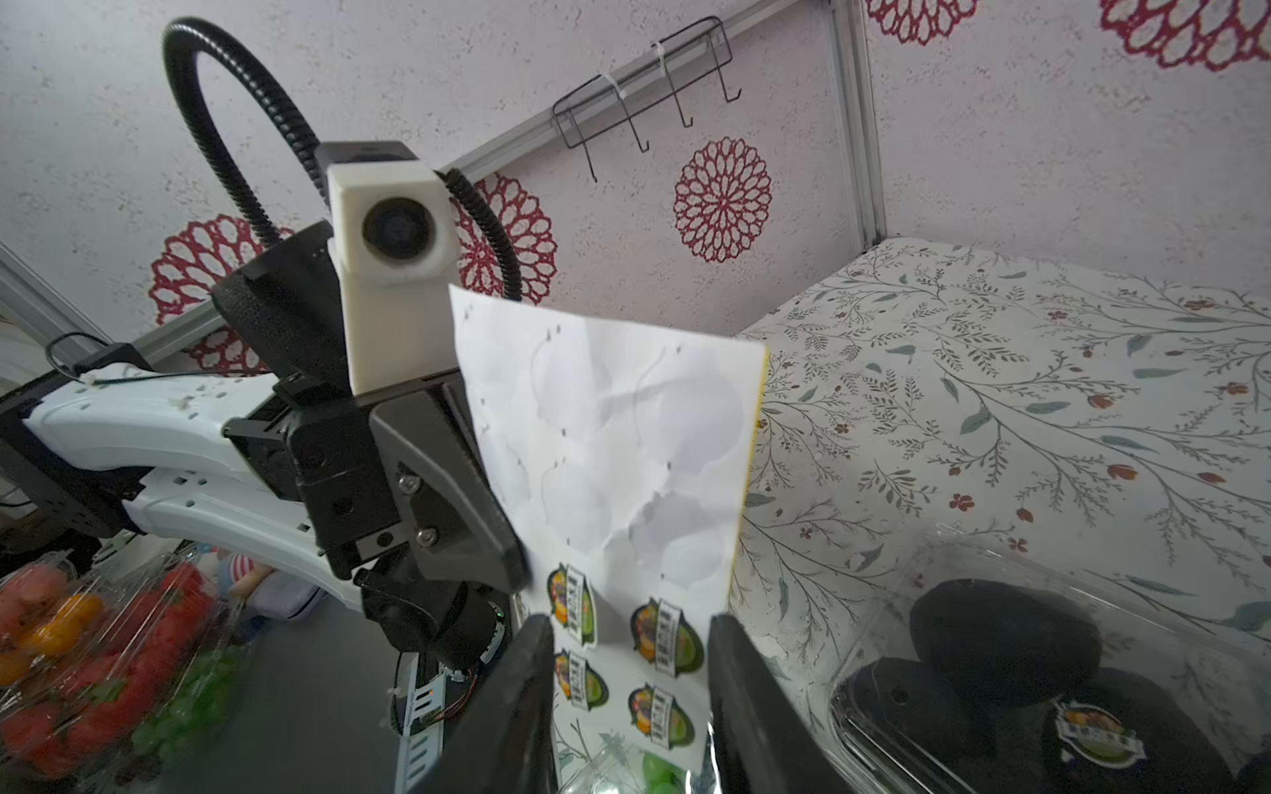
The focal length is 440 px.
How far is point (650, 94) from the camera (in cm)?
58.8
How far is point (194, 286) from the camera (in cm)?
53.3
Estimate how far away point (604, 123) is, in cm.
58.4
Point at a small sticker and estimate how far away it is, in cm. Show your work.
Pixel: (1092, 732)
Edges: (1080, 756), (1112, 715)
Size in pixels = √((1112 - 1080)² + (756 - 715)²) = 52 px
Real size ≈ 2.2 cm
Distance from the camera = focal length · real size / size in pixels = 440 · 2.2 / 52 = 18.6 cm
